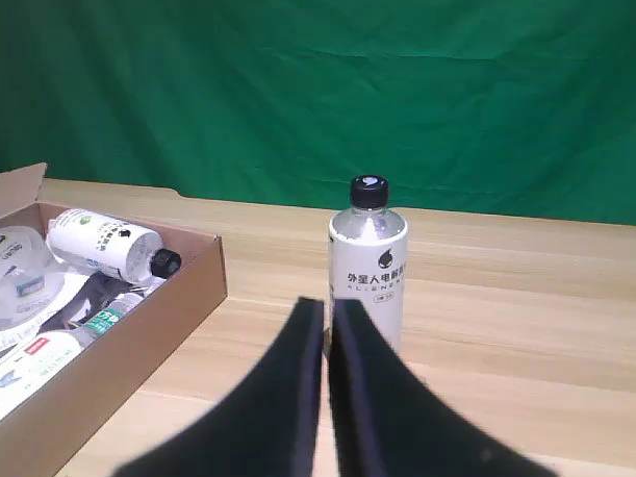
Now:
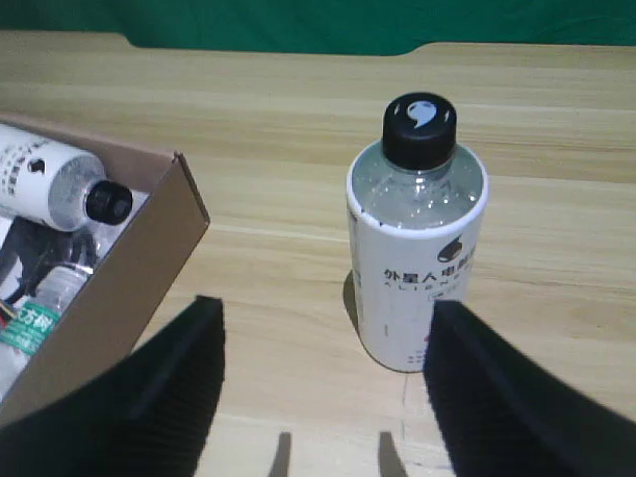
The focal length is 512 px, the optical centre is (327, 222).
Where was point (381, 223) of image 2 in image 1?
[347, 237]
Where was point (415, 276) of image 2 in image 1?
[366, 277]
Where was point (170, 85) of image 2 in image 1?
[205, 218]
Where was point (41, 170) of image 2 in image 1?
[127, 236]
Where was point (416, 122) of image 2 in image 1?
[366, 183]
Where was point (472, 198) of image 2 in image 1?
[398, 230]
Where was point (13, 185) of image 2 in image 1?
[105, 244]
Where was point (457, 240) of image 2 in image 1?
[389, 251]
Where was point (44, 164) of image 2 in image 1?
[129, 232]
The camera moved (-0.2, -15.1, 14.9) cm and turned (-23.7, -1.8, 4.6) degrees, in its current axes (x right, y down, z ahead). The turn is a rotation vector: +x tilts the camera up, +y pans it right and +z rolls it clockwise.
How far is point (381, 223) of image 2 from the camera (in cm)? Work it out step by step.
Match in image 1: (347, 237)
Lens distortion: small
With the camera's turn undone = (347, 237) rotated by (23.7, 1.8, -4.6) degrees = (358, 12)
Parallax in y = 12 − 223 = -211 px
Pixels from centre = 12 − 222 = -210 px
Depth = (focal length × move down − pixels from centre × move ahead) / parallax = (512 × (-15.1) − (-210) × 14.9) / (-211) = (-7731.2 − (-3129)) / (-211) = -4602.2 / (-211) = 21.8 cm
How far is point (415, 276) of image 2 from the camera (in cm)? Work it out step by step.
Match in image 1: (366, 277)
Lens distortion: small
With the camera's turn undone = (366, 277) rotated by (23.7, 1.8, -4.6) degrees = (380, 56)
Parallax in y = 56 − 276 = -220 px
Pixels from centre = 56 − 222 = -166 px
Depth = (focal length × move down − pixels from centre × move ahead) / parallax = (512 × (-15.1) − (-166) × 14.9) / (-220) = (-7731.2 − (-2473.4)) / (-220) = -5257.8 / (-220) = 23.9 cm
